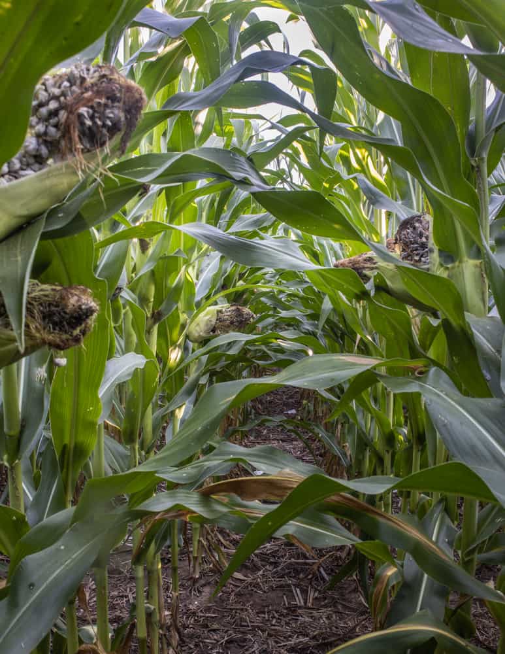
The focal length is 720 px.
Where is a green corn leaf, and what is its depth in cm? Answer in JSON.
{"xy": [80, 360], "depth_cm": 105.4}
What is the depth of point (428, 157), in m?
1.078
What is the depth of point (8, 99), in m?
0.715
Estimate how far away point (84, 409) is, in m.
1.087
